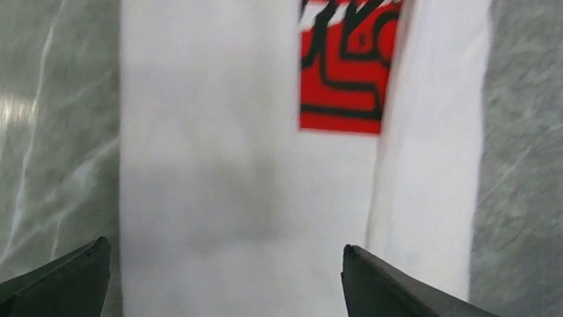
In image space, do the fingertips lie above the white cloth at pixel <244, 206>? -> No.
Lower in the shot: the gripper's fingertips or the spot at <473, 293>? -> The spot at <473, 293>.
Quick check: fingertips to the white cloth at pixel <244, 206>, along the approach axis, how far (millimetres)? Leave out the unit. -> 76
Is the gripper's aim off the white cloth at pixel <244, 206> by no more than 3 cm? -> No.
